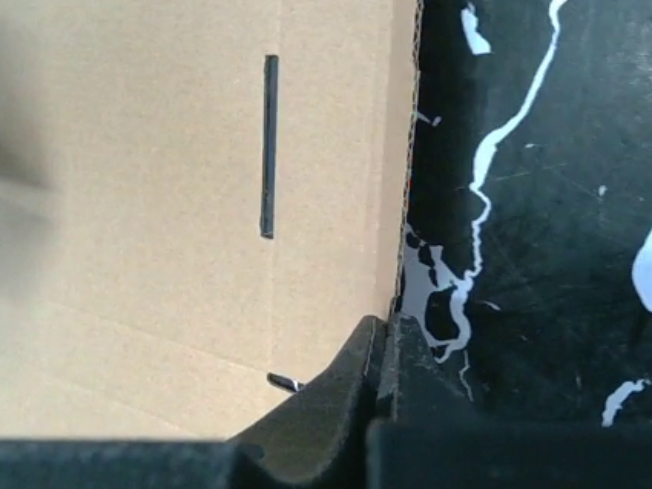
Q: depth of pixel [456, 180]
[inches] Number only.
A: 6.1
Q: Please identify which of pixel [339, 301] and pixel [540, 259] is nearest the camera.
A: pixel [540, 259]
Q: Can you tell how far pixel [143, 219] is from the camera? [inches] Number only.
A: 8.6
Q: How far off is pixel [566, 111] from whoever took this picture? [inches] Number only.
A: 5.4
